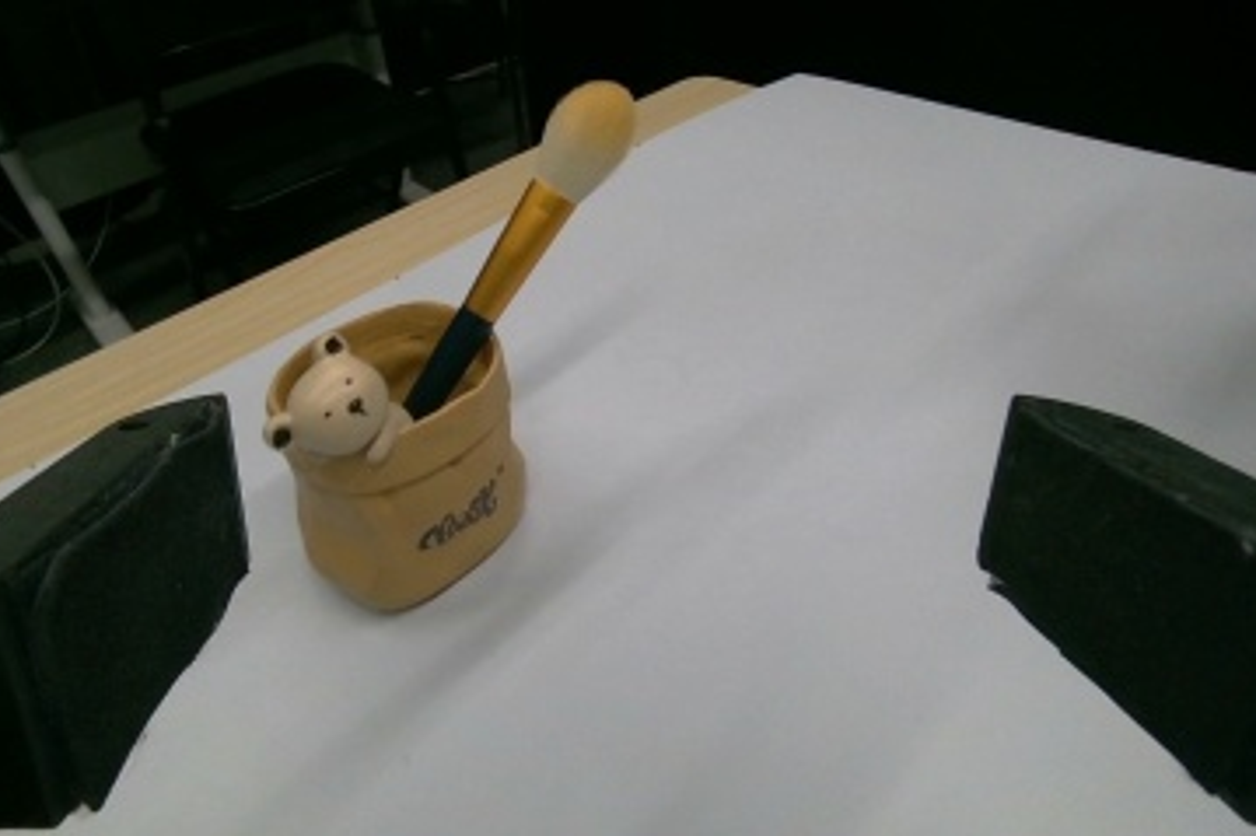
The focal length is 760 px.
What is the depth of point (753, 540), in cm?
28.0
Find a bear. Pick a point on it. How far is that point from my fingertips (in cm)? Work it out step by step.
Where the fingertips would meet: at (627, 433), depth: about 11.2 cm
Bear: at (341, 418), depth: about 20.2 cm
Ahead = object depth - fingertip depth = 20.2 - 11.2 = 9.0 cm
Right of the fingertips: about -6.8 cm
Down from the fingertips: about -0.3 cm
Distance = sqrt(ahead^2 + right^2 + down^2) = sqrt(9.0^2 + (-6.8)^2 + (-0.3)^2) = 11.3 cm
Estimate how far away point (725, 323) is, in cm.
37.7
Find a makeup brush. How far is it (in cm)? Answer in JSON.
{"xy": [593, 120], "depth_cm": 22.6}
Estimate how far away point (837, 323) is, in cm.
37.1
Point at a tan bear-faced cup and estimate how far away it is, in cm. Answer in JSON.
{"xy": [407, 484], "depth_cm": 23.3}
